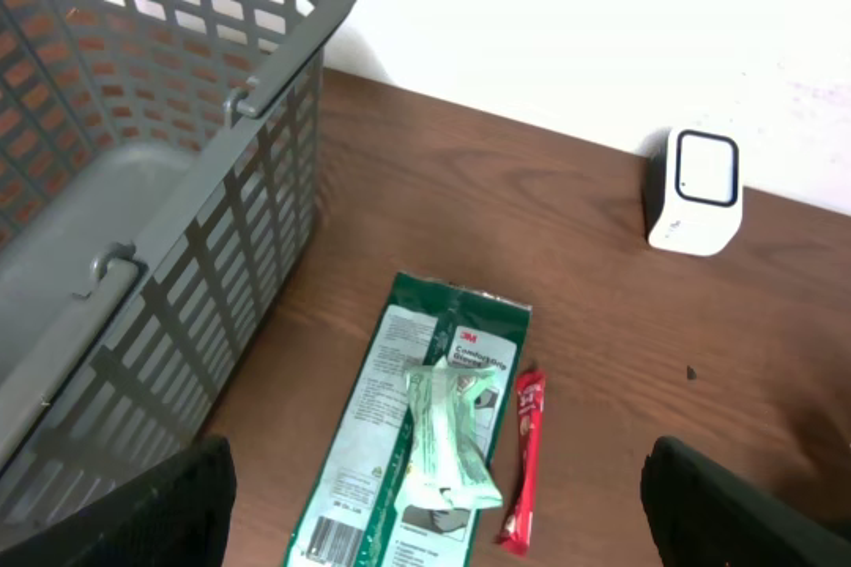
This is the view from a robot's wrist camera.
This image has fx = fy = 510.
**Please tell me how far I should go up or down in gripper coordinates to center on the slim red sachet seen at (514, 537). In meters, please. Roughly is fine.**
0.28 m down

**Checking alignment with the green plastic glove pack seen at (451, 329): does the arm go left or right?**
Right

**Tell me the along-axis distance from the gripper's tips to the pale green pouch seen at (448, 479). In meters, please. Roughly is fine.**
0.21 m

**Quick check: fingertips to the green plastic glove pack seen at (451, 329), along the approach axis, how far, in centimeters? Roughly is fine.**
35 cm

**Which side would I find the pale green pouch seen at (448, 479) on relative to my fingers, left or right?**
Right

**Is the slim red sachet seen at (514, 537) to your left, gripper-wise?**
No

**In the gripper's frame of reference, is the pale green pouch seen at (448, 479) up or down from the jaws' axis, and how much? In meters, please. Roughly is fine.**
0.23 m down

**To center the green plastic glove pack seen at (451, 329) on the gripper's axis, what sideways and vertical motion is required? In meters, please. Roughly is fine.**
0.02 m right, 0.18 m down

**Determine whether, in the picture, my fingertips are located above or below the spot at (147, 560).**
Above

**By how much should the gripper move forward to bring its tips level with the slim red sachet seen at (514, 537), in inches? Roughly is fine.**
8 in

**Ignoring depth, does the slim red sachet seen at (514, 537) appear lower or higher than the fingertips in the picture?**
Lower

